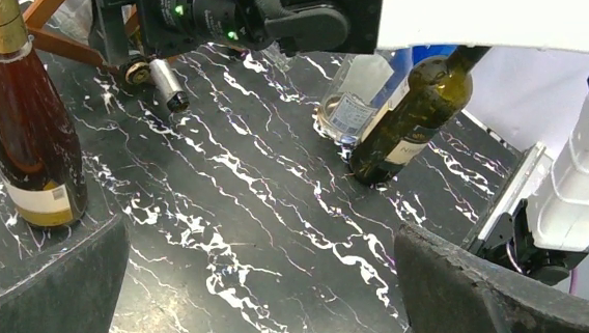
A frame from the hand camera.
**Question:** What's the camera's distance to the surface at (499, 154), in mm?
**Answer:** Approximately 781 mm.

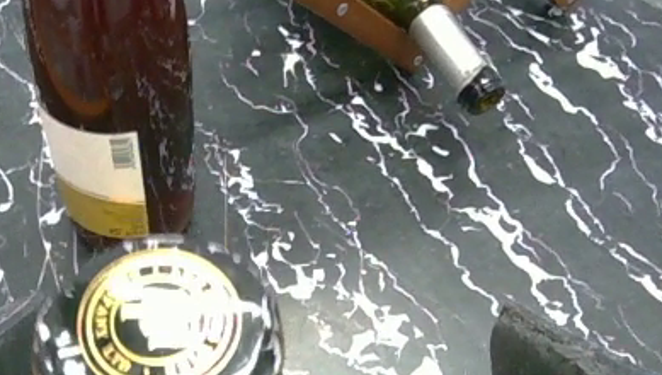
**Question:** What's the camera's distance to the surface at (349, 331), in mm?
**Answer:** Approximately 398 mm.

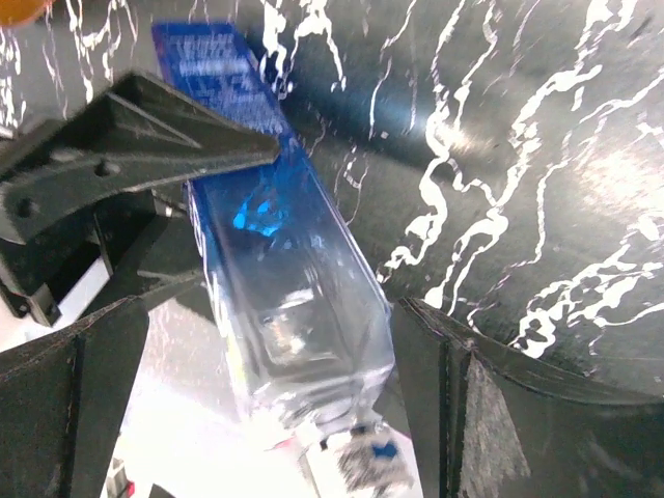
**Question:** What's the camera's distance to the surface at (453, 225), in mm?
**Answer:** Approximately 332 mm.

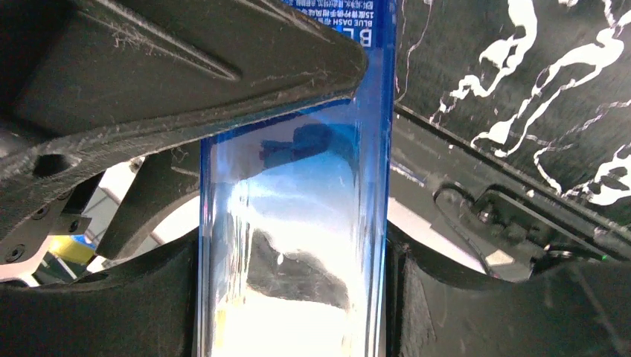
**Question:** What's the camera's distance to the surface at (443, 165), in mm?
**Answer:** Approximately 303 mm.

